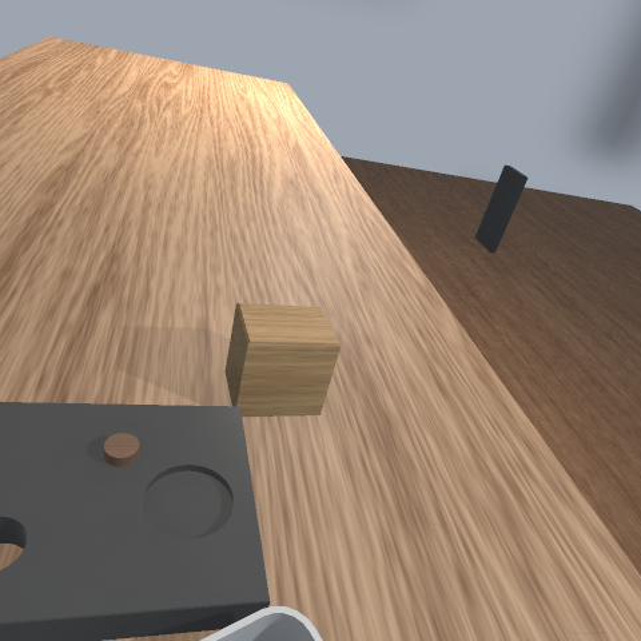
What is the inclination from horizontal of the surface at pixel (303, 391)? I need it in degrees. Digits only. 90
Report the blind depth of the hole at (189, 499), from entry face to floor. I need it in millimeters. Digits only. 4
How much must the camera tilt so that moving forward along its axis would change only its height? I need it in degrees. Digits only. 59
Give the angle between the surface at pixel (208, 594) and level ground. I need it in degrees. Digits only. 0
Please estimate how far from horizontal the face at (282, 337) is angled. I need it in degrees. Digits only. 2
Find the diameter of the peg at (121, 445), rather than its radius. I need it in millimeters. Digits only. 16
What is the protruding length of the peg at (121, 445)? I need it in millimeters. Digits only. 6
